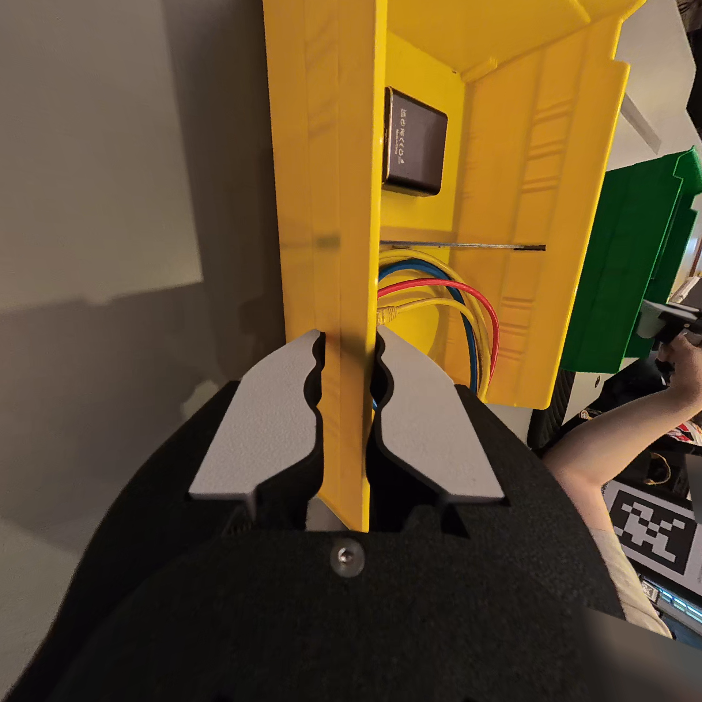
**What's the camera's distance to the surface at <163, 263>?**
150 mm

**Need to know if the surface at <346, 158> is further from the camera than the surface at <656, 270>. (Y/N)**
N

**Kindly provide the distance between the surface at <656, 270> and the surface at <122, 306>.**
767 mm

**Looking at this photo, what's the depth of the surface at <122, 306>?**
144 mm

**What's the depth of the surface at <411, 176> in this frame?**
197 mm

